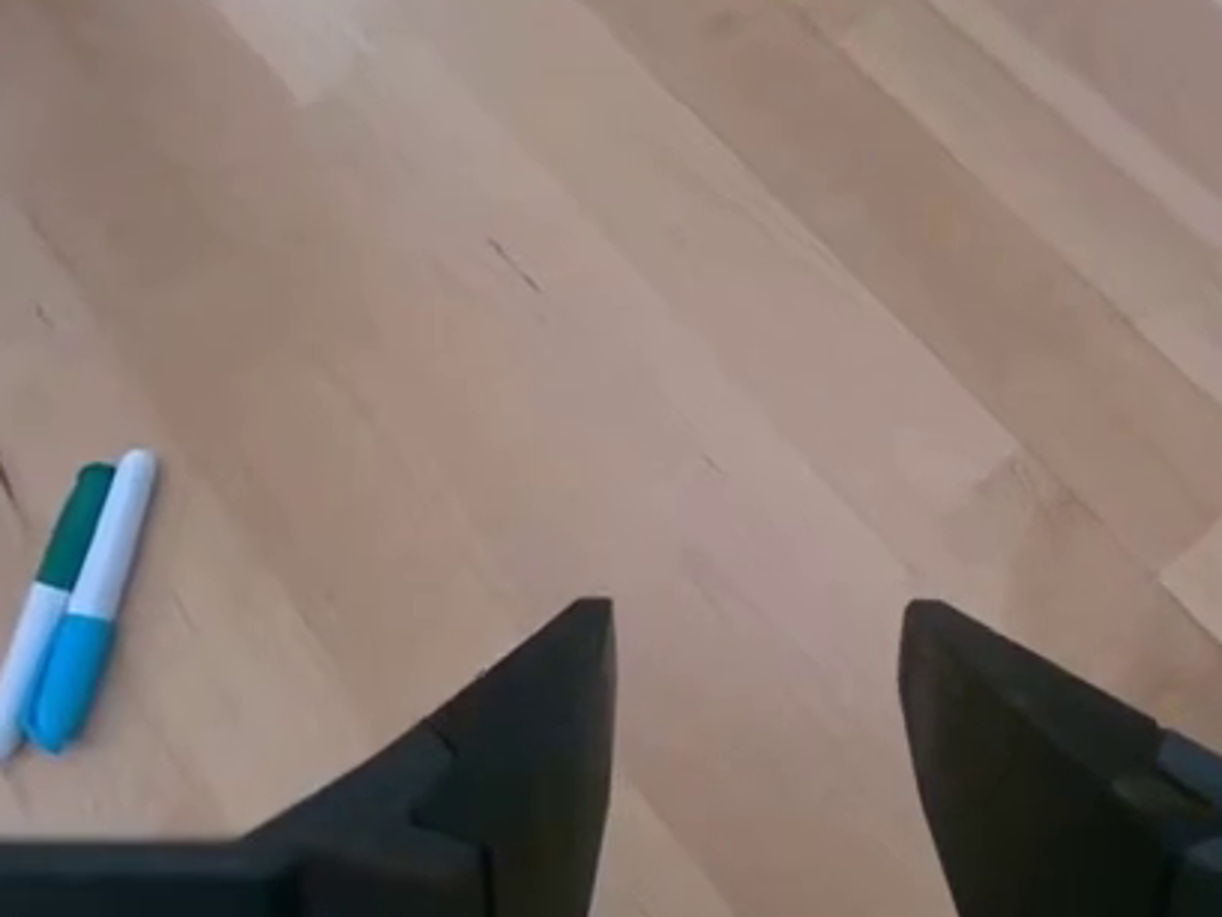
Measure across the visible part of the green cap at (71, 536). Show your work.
Physical size ≈ 3.9 cm
Endpoints: (53, 587), (98, 463)
Apparent size = √((98 - 53)² + (587 - 463)²) = 132 px
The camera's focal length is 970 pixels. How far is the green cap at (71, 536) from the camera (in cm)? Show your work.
Distance from the camera = focal length · physical size / apparent size = 970 · 3.9 / 132 = 28.7 cm
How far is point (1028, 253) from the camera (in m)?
0.286
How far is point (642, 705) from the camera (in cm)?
26.3
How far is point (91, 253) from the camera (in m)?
0.320
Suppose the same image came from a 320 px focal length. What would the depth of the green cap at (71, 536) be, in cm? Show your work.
Distance from the camera = focal length · physical size / apparent size = 320 · 3.9 / 132 = 9.5 cm
